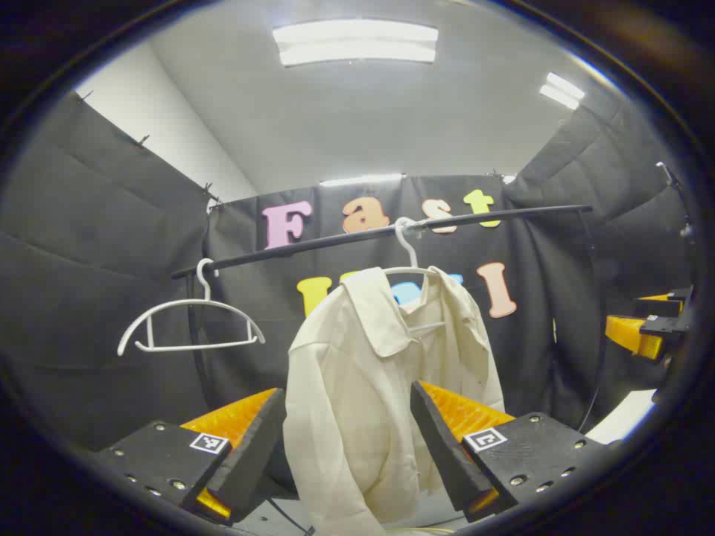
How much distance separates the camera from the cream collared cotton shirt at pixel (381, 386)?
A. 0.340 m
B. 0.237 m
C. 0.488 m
B.
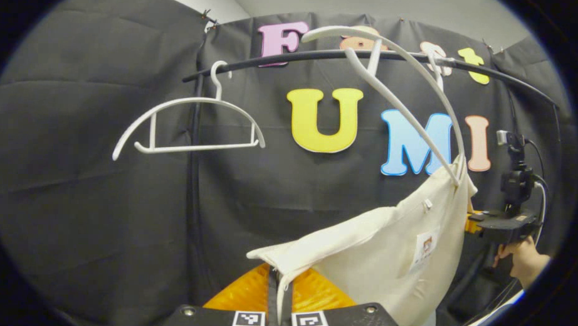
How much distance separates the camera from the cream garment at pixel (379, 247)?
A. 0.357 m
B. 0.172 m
B.
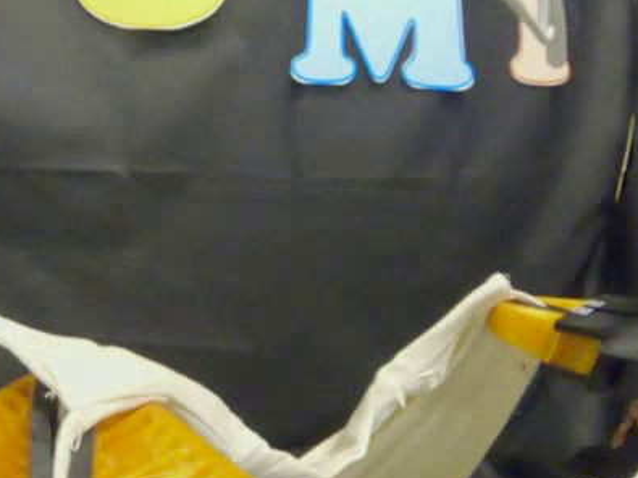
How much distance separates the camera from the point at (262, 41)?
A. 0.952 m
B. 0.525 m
B.
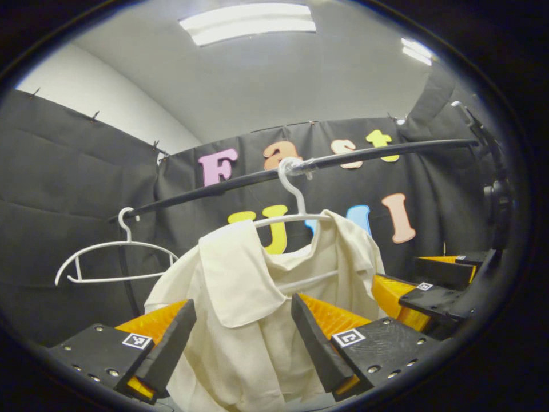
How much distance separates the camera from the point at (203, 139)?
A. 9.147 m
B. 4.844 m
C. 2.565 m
C.
